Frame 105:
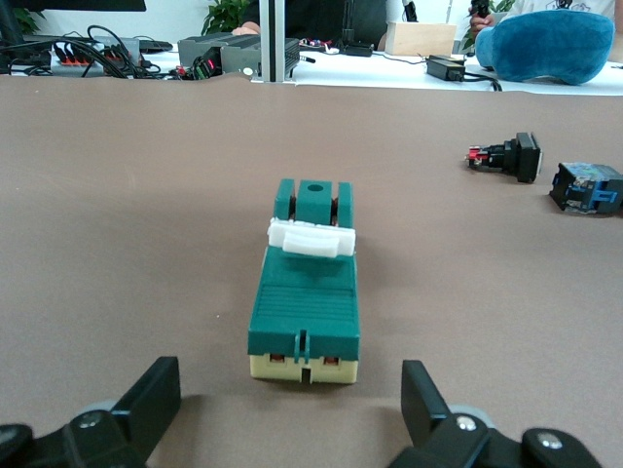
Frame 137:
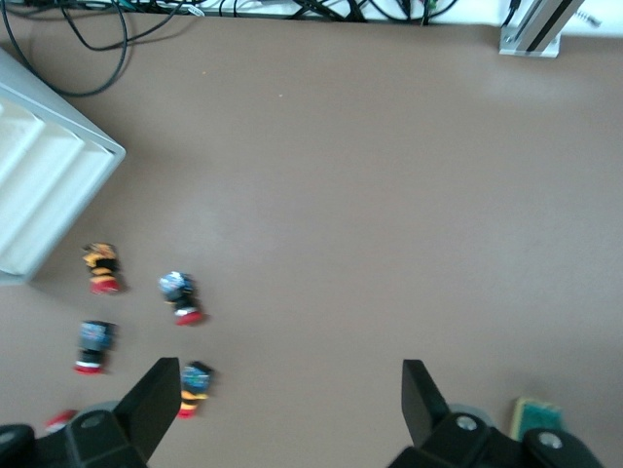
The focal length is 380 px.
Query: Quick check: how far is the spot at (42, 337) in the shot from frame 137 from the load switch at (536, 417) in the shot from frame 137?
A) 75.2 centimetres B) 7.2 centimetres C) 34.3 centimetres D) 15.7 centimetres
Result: A)
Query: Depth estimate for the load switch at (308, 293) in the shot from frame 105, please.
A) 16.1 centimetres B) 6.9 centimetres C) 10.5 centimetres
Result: A)
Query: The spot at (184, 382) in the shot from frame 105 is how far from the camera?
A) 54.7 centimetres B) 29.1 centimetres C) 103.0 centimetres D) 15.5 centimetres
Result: D)
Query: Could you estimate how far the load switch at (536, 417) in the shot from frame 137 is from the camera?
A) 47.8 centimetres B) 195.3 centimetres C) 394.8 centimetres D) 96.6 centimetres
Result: A)
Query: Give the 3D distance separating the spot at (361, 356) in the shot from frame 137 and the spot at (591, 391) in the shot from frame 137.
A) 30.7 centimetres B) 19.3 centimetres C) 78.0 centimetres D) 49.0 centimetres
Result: A)
